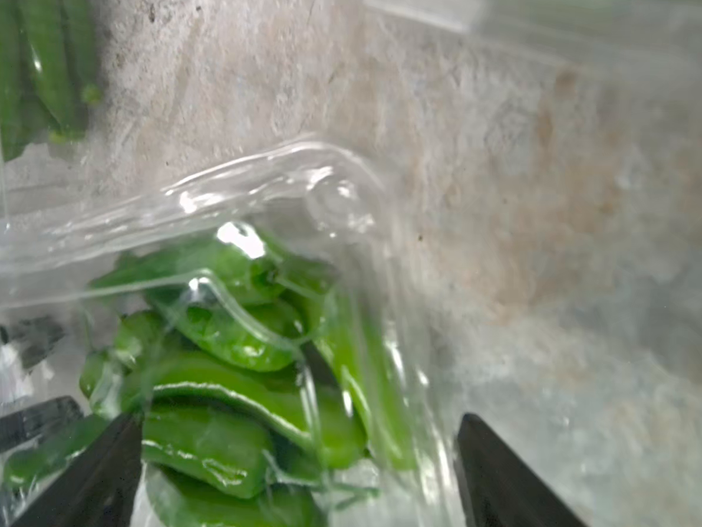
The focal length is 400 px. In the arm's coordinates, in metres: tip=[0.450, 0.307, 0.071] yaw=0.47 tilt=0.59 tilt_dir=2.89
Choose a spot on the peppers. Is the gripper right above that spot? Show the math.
Peppers: at (230, 392)
Spot straight below the gripper: (359, 371)
Error right in the image ≈ -0.039 m
Error up in the image ≈ -0.008 m
Image right, in the arm's axes = (cos(yaw), sin(yaw)) = (cos(0.47), sin(0.47)) = (0.892, 0.453)
Image up, in the arm's axes = (-sin(yaw), cos(yaw)) = (-0.453, 0.892)
Move = error right × image right + error up × image up = -0.039 × (0.892, 0.453) + (-0.008) × (-0.453, 0.892) = (-0.031, -0.025) m
New position = tip + move = (0.450, 0.307) + (-0.031, -0.025) = (0.419, 0.282) m
Distance to move = √((-0.031)² + (-0.025)²) = 0.040 m
Lined up (within 0.02 m)? 0.040 ≥ 0.02, so no
